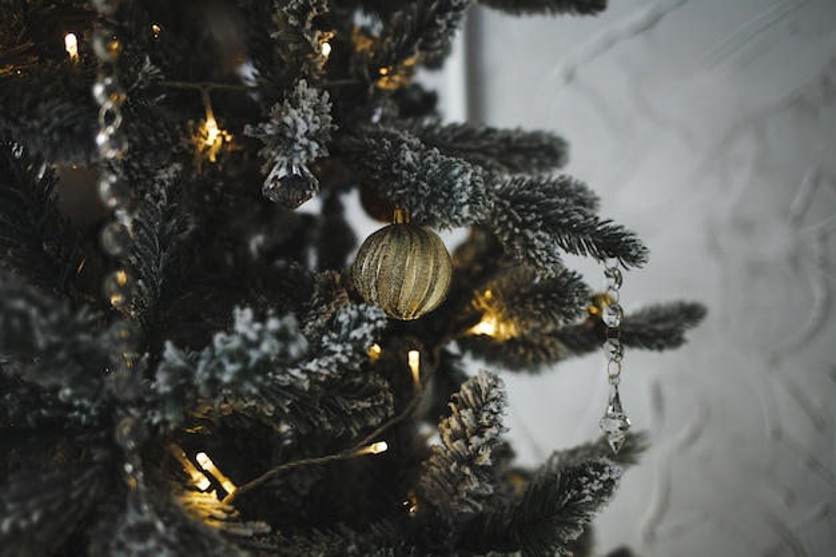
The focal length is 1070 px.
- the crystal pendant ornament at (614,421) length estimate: 4 cm
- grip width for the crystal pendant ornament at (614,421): 2 cm
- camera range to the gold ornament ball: 63 cm
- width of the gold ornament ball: 6 cm
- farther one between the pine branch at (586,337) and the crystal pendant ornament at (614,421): the pine branch
